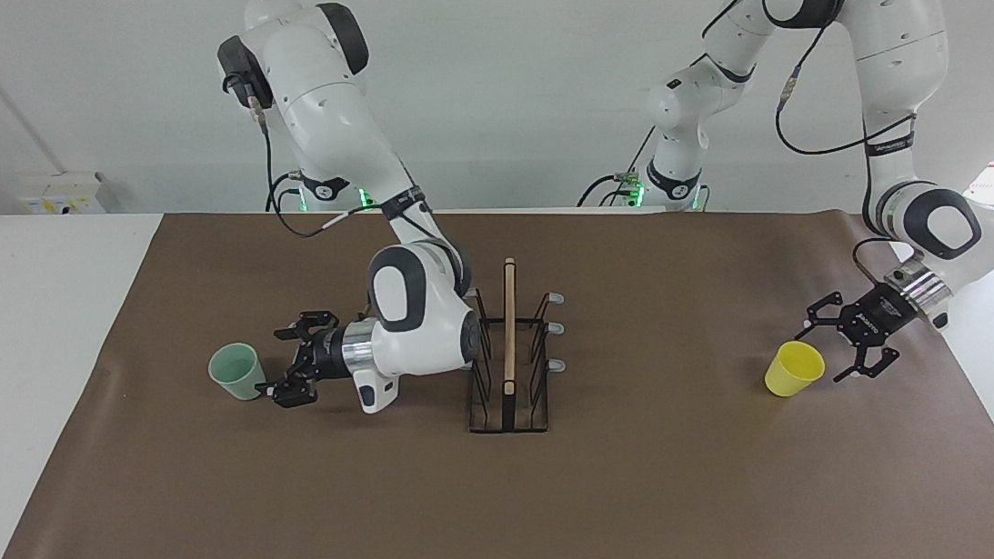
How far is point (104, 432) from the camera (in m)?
0.923
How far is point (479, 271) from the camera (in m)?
1.147
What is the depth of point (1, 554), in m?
0.812
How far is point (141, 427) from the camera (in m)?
0.933
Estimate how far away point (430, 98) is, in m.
1.693
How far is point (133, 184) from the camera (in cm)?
190.7
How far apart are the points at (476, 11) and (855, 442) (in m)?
1.349
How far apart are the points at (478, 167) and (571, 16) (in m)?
0.576
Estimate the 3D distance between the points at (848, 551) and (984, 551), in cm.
21.1
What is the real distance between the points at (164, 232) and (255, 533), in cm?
70.8
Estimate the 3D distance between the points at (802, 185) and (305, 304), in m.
1.824
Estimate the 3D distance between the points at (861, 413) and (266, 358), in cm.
106.4
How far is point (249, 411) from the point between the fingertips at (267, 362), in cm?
16.0
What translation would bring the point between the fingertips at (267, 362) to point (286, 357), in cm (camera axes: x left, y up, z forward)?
3.5, -0.4, 16.5
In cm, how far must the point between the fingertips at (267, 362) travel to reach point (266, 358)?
17.9
